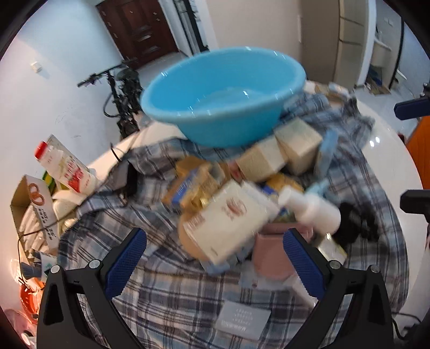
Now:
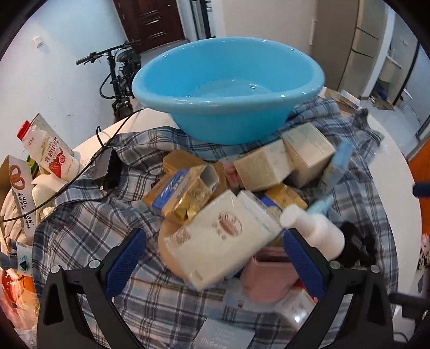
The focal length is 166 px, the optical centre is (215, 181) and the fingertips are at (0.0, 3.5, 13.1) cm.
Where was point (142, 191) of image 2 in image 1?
[159, 195]
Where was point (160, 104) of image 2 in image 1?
[167, 118]
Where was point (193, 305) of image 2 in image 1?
[212, 291]
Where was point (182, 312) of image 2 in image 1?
[203, 299]
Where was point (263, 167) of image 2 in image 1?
[260, 161]
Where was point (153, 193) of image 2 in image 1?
[170, 193]
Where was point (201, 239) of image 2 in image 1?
[214, 220]
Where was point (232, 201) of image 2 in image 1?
[236, 189]
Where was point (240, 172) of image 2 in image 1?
[242, 168]
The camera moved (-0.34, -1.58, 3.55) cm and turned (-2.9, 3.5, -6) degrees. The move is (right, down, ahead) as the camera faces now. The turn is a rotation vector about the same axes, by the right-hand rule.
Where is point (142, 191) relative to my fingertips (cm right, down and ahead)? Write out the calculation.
In image 1: (159, 195)
Lens distortion: small
Corrected for the turn = (159, 195) rotated by (2.9, -3.5, 6) degrees = (147, 180)
Disparity in y = 180 - 191 = -11 px
Pixels from centre = 180 - 181 = -1 px
Depth = (focal length · move down - pixels from centre · move ahead) / disparity = (166 · (-1.58) - (-1) · 3.55) / (-11) = (-262.28 - (-3.55)) / (-11) = -258.73 / (-11) = 23.5 cm
Right of the camera ≈ -11.1 cm
Down from the camera ≈ 1.5 cm
From the fingertips = (right, down, depth) - fingertips = (-11.1, 1.5, 23.5) - (0.0, 3.5, 13.1) = (-11.1, -2.0, 10.4) cm
Between the fingers? no
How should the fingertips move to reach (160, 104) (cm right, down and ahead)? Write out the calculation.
In image 1: (167, 118)
Lens distortion: too large to triangulate
Depth ≈ 15.1 cm
Right of the camera ≈ -5.7 cm
Down from the camera ≈ -7.9 cm
From the fingertips = (right, down, depth) - fingertips = (-5.7, -7.9, 15.1) - (0.0, 3.5, 13.1) = (-5.7, -11.4, 2.0) cm
Between the fingers? no
